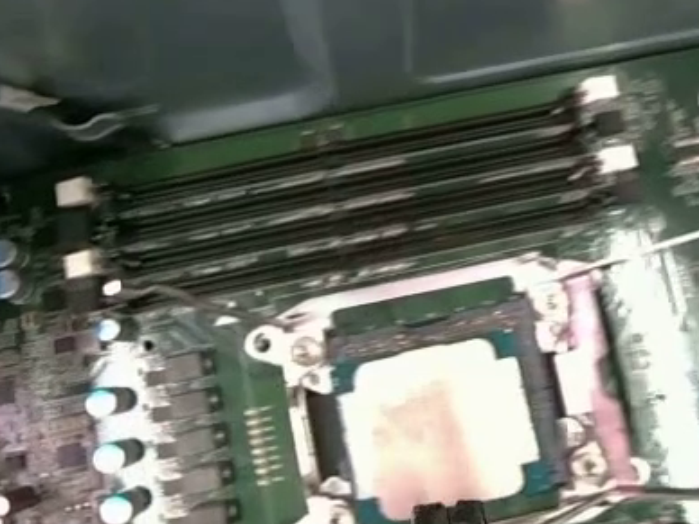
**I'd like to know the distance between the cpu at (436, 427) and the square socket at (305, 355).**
42 millimetres

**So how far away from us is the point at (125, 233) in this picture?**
211 millimetres

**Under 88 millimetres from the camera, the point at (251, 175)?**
No

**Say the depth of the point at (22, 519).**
206 millimetres

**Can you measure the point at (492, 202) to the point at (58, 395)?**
136 millimetres

